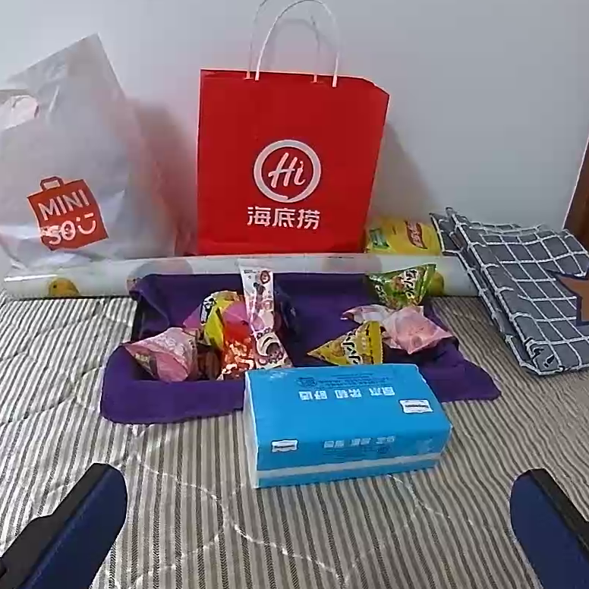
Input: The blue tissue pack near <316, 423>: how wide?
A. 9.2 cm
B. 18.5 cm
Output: A. 9.2 cm
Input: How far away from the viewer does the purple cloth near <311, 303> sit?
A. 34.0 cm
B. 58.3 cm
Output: B. 58.3 cm
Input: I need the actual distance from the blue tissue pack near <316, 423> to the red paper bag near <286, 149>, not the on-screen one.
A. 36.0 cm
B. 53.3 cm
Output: A. 36.0 cm
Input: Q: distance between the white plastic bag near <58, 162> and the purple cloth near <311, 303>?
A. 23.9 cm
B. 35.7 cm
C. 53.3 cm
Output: B. 35.7 cm
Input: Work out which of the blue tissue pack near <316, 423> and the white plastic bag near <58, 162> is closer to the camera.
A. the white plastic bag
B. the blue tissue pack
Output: B. the blue tissue pack
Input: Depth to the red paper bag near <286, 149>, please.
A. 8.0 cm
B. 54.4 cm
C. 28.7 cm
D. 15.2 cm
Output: B. 54.4 cm
